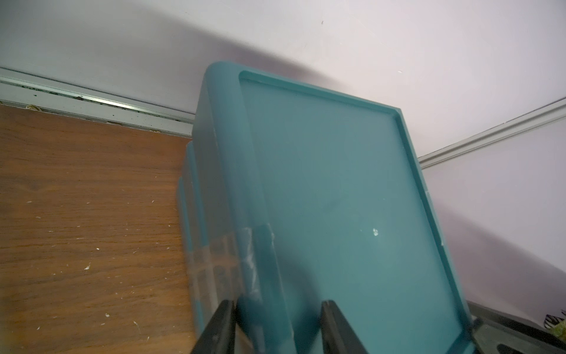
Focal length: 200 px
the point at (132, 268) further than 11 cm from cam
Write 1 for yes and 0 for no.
1
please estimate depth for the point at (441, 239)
17.9 cm
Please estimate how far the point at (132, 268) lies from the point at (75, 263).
5.2 cm
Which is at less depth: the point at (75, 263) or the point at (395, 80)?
the point at (75, 263)
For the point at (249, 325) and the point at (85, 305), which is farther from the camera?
the point at (85, 305)
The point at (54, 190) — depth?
22.3 cm
